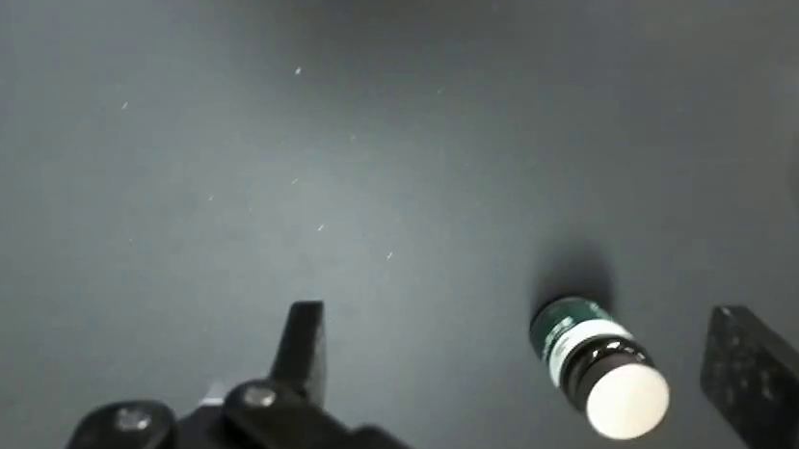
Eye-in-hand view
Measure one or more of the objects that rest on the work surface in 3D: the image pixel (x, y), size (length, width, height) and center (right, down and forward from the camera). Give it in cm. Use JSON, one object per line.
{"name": "small dark green bottle", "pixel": [597, 363], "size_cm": [5.9, 5.9, 12.6], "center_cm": [13.4, 9.5, 51.2]}

